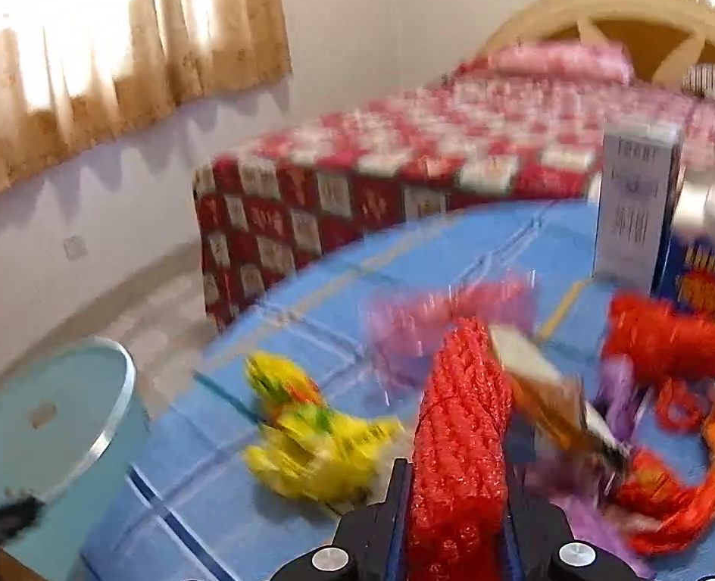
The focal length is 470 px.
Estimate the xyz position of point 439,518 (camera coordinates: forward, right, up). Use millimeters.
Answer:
(81, 15, -43)

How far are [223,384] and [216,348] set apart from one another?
5.0 centimetres

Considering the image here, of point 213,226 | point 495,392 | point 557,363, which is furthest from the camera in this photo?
point 213,226

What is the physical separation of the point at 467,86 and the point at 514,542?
187.7cm

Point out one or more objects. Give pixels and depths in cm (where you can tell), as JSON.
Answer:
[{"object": "orange wrapper", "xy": [700, 498], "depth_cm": 14.3}, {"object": "crumpled yellow wrapper", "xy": [310, 455], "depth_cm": 19.8}, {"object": "white carton", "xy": [638, 205], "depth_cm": 29.5}, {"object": "pink plastic bag", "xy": [453, 304], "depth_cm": 27.3}, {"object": "light blue bin", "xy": [51, 431], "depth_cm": 40.6}, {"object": "red net bag", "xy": [672, 332]}]

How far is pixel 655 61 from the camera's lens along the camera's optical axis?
1.786 meters

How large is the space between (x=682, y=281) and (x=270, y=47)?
213.6cm

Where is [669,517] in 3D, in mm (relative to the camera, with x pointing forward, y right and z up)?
(142, 125, -91)

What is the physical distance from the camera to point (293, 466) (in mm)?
198

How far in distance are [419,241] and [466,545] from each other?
1.167ft

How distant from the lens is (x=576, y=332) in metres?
0.284

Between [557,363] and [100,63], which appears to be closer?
[557,363]

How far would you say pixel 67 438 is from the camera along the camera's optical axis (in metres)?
0.419

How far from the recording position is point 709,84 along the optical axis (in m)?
1.483

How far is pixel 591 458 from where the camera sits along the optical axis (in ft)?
0.497

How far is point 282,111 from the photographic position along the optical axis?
222.8 centimetres

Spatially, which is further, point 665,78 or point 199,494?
point 665,78

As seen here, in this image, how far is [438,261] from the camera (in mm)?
385
